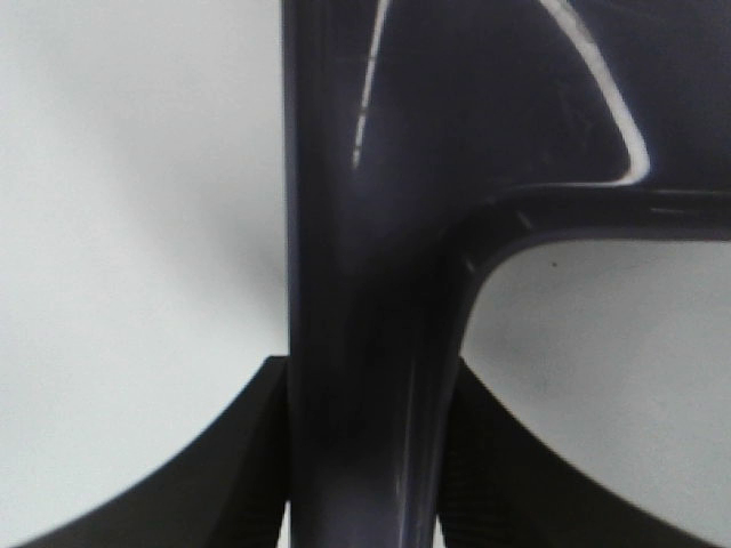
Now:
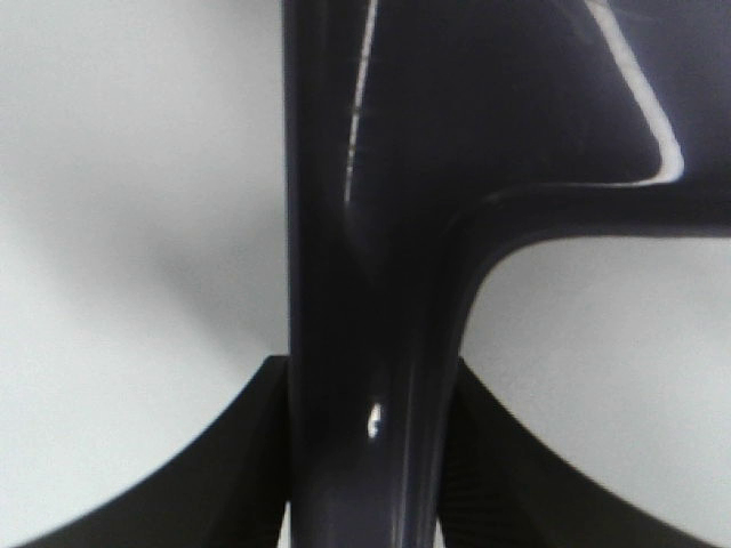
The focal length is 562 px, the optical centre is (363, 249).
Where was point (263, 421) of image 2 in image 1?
on the gripper
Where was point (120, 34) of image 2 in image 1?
out of view
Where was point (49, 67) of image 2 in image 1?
out of view
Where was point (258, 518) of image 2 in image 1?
on the gripper
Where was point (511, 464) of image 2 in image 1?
on the gripper
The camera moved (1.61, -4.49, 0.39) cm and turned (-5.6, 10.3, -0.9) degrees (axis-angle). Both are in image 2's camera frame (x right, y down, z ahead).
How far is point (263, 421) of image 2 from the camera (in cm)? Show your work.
Same point in image 1: it moves with the camera, so can't triangulate
Depth by eye ≈ 8.9 cm
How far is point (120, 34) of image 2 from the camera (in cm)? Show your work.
Same point in image 1: out of view, so can't triangulate
Depth by eye ≈ 12.0 cm
